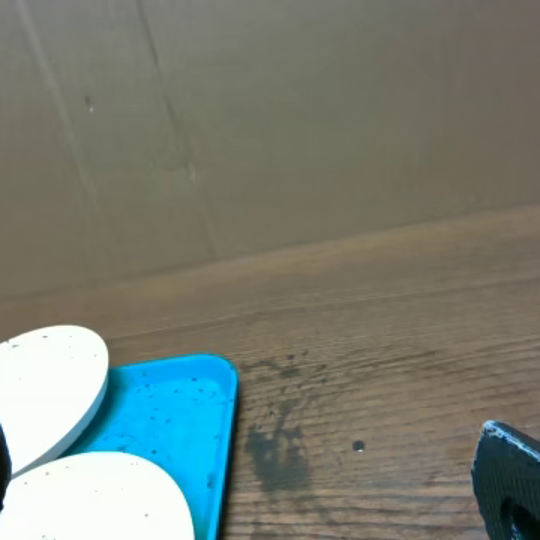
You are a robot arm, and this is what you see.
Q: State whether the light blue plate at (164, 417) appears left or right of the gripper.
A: left
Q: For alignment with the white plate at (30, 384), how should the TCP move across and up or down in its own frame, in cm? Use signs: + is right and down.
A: (-20.0, 22.2)
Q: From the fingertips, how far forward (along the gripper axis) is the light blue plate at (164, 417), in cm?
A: 22.9
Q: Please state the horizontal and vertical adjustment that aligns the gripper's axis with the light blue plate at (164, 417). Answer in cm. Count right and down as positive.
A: (-6.1, 19.7)
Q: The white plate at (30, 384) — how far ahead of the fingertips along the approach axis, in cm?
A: 30.1
